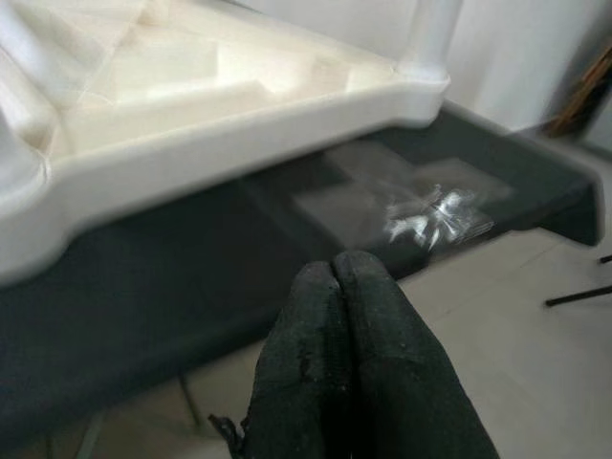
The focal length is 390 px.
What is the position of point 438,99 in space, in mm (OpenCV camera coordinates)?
(165, -165, 500)

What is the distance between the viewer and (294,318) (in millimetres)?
67

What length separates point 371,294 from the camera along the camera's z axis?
0.08m

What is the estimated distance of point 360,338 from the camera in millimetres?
69

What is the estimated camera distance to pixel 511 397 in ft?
2.82

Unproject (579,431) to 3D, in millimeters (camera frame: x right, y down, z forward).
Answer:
(581, 438, 838)

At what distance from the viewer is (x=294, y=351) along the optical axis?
0.205 ft

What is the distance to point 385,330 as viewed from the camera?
2.69 inches

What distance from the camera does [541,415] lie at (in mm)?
846

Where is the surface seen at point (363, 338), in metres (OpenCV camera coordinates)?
(0.010, 0.019, 0.069)

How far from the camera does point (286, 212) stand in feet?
1.05

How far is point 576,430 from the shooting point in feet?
2.75
